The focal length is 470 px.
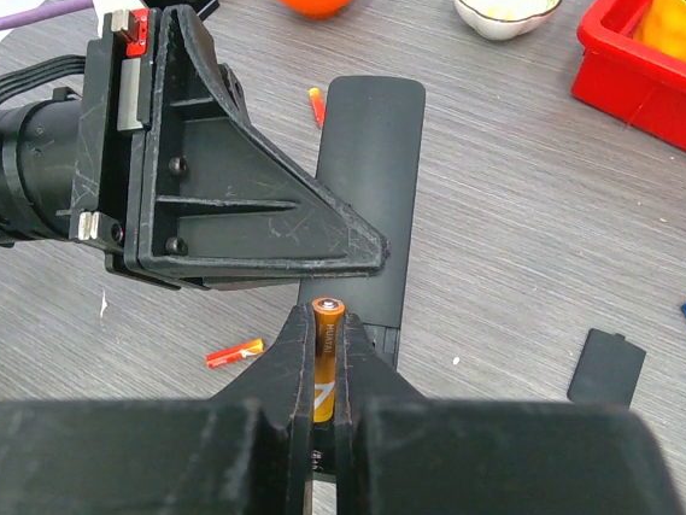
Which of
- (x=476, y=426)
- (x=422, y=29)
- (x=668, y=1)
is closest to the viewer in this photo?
(x=476, y=426)

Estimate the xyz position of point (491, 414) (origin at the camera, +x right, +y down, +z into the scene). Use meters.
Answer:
(0.011, 0.011, 0.034)

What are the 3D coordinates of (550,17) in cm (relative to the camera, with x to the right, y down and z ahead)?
(20.9, -24.1, 47.8)

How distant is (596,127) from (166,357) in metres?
0.408

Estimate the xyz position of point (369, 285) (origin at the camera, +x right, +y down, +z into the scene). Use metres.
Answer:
(0.009, 0.010, 0.166)

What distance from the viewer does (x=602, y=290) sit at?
35.4 centimetres

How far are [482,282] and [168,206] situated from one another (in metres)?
0.264

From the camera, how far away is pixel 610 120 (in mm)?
420

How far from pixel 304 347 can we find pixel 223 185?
0.084m

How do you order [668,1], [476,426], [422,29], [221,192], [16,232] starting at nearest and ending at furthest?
[476,426] < [221,192] < [16,232] < [668,1] < [422,29]

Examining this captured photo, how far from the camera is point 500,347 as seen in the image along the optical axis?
34.0 centimetres

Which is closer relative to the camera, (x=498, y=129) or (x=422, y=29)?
(x=498, y=129)

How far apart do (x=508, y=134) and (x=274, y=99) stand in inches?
8.61

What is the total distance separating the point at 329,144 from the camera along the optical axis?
17.8cm

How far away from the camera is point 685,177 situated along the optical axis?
1.280 ft

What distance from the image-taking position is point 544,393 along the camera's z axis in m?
0.325

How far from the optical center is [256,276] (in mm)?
181

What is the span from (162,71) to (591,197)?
0.347 meters

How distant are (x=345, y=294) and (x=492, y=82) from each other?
0.359 m

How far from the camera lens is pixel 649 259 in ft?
1.188

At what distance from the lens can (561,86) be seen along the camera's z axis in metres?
0.439

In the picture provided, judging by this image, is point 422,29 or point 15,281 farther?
point 422,29

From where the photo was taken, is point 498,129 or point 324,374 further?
point 498,129
